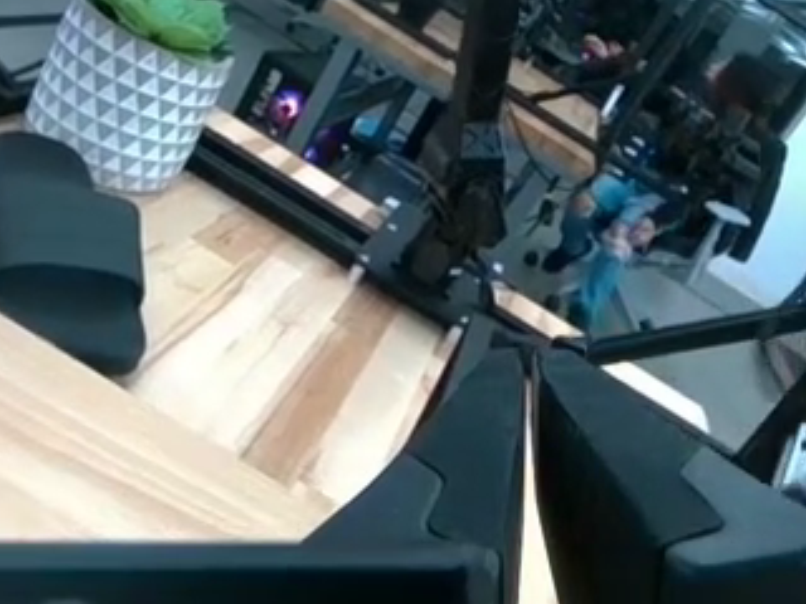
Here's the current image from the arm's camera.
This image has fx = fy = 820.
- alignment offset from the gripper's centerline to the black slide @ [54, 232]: left: 240 mm / down: 102 mm
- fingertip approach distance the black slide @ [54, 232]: 349 mm
